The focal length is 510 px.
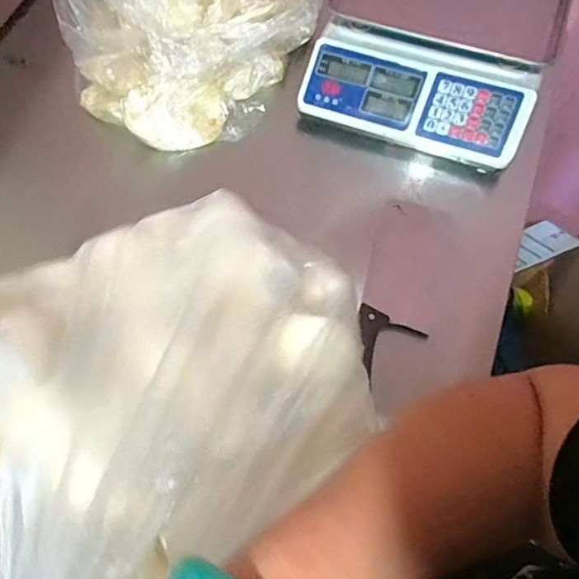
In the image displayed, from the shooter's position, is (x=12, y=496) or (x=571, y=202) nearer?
(x=12, y=496)

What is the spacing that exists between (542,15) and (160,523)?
0.904m

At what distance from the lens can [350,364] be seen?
46.2cm

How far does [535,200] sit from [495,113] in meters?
0.549

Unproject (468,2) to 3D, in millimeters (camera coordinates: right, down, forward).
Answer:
(269, -437, 850)

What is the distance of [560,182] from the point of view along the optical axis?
1.162m

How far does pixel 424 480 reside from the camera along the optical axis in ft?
0.729

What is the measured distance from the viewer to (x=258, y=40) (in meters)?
0.724

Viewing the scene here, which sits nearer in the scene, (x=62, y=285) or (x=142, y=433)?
(x=142, y=433)

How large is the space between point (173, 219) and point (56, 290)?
0.127m

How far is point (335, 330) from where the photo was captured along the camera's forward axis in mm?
449

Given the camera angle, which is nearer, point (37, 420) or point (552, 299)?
point (37, 420)

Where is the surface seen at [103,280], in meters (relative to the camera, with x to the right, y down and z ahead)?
(-0.148, -0.007, 0.397)

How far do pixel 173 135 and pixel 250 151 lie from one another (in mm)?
116

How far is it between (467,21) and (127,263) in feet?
2.369

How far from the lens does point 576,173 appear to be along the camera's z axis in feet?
3.729

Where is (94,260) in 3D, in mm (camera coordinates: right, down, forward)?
(-169, -25, 432)

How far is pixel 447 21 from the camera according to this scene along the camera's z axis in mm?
868

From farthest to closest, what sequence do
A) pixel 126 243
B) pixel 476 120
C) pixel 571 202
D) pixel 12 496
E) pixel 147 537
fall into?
pixel 571 202 → pixel 476 120 → pixel 126 243 → pixel 12 496 → pixel 147 537

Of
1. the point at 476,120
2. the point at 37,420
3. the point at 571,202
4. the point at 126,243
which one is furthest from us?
the point at 571,202

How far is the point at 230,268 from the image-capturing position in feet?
1.277

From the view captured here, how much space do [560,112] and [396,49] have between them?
1.603 ft

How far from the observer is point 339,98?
2.486 feet
